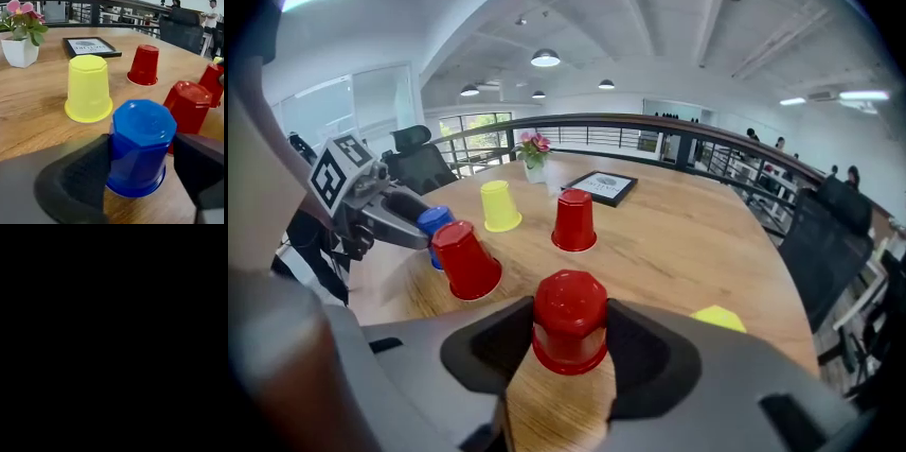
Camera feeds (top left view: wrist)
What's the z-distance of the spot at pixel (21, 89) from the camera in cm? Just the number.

22.5

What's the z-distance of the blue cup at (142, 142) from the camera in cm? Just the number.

8.2

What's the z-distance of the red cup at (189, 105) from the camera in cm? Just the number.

10.6

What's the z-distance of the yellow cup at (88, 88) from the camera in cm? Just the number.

16.0

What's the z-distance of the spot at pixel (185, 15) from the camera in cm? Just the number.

89.0

